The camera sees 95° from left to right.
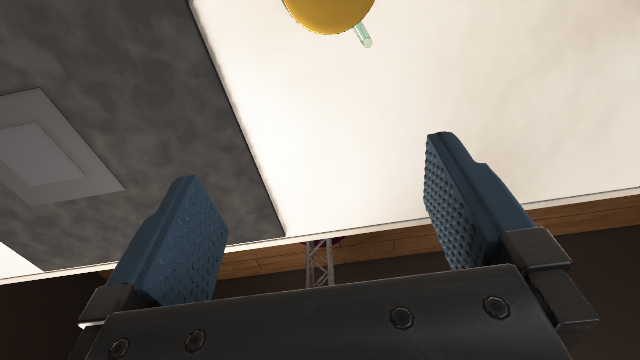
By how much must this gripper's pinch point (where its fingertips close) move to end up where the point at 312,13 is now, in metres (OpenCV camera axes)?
(-0.004, -0.140, 0.110)

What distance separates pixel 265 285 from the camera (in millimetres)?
2194

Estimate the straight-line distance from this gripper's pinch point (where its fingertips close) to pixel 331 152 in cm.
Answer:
38.7

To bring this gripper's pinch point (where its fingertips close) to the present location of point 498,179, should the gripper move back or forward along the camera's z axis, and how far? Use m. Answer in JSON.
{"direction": "back", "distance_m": 0.042}

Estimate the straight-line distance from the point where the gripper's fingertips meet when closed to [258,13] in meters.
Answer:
0.331

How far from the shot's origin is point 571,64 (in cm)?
42.4

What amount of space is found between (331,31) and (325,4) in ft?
0.068

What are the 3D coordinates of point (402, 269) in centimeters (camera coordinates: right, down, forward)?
(58.3, 63.2, 208.1)

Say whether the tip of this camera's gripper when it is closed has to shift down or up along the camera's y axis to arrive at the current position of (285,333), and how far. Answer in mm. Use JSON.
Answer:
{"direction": "down", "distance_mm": 28}

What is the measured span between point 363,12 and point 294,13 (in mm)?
56

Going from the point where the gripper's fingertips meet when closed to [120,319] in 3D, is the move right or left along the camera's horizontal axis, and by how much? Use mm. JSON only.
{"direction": "left", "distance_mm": 45}

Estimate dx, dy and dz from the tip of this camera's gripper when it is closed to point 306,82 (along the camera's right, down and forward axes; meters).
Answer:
(-0.018, -0.147, 0.300)

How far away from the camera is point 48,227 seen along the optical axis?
1.982 ft

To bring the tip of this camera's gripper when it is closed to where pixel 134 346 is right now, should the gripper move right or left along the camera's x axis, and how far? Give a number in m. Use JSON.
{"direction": "left", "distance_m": 0.038}

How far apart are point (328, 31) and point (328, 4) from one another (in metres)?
0.020

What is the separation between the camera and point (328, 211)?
0.610 metres

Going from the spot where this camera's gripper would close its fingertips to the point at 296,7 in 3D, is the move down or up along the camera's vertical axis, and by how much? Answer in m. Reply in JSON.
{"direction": "up", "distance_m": 0.143}

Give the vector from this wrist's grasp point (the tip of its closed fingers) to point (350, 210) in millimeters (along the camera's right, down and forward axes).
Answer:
(65, 59, 478)

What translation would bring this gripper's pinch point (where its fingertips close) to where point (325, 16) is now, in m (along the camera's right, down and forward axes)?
(0.007, -0.138, 0.111)

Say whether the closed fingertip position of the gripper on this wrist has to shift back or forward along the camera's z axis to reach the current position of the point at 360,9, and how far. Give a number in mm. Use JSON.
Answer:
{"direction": "forward", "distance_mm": 109}
